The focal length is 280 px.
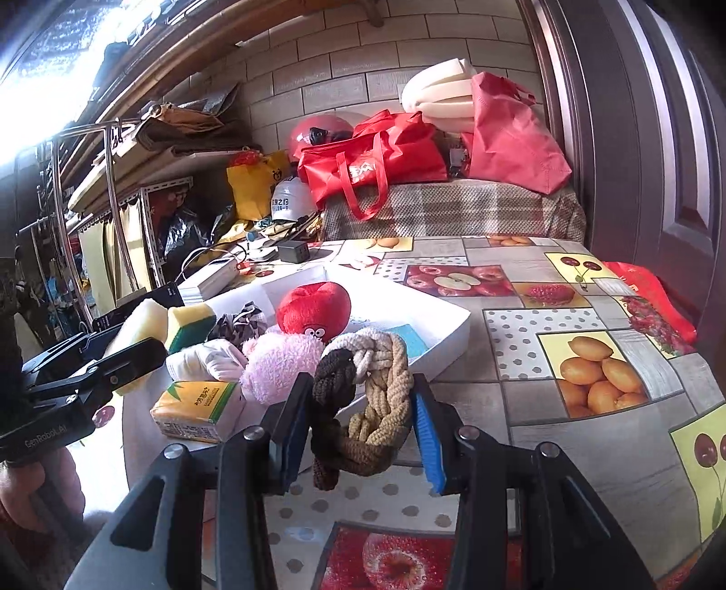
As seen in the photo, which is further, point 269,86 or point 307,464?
point 269,86

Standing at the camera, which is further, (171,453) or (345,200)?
(345,200)

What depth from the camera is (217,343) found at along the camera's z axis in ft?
0.76

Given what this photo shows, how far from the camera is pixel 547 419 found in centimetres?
16.7

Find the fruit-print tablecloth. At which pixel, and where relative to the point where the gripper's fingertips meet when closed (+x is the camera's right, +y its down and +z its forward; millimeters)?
(590,372), offset (215, 24, 61)

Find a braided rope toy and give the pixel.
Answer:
(363, 400)

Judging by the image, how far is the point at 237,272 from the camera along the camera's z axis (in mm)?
554

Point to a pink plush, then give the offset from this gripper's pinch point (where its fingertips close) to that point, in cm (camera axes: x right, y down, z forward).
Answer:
(277, 363), offset (-6.2, 0.5, 7.2)

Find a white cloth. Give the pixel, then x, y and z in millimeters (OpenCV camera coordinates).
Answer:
[204, 361], at (-137, 47, 218)

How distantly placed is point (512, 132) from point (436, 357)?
64.5cm

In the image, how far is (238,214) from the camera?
96.0cm

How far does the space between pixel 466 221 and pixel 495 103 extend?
0.33 m

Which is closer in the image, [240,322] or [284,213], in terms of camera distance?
[240,322]

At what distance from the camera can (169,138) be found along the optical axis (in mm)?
632

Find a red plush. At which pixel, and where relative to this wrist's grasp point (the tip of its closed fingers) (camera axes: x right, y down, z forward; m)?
(313, 311), offset (-0.039, -0.034, 0.103)

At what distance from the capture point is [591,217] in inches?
20.67

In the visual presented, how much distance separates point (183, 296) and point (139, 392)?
244 mm

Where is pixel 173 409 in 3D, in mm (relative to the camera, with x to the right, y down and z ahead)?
(-148, 80, 176)

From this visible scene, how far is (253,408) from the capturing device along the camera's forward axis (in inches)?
8.41

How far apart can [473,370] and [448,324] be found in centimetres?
4.9

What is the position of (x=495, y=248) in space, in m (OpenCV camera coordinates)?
(0.264, -0.115, 0.491)

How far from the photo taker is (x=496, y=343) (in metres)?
0.26
